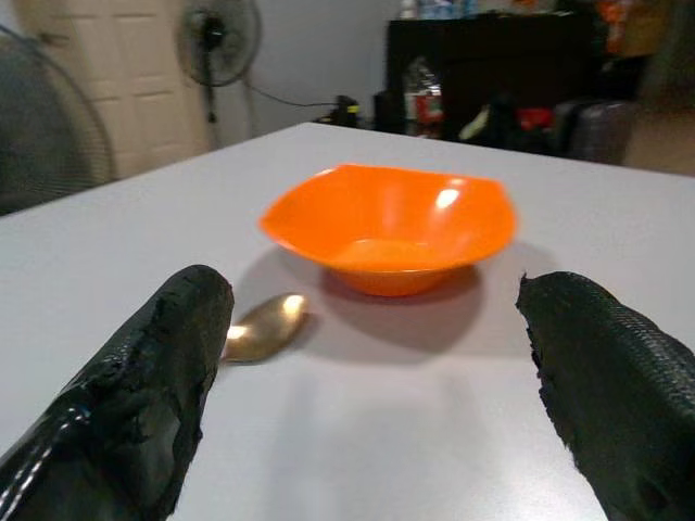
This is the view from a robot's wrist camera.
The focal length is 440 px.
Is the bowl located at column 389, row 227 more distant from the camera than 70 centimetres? no
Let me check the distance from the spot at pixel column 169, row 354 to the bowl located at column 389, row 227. About 34.5 centimetres, straight-line.
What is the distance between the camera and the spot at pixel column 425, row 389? Around 25.7 centimetres.
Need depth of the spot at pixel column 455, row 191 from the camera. 39.0 centimetres or so.
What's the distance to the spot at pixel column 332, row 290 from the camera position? 34.0 centimetres, roughly.
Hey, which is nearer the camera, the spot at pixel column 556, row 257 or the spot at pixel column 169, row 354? Going with the spot at pixel column 169, row 354.
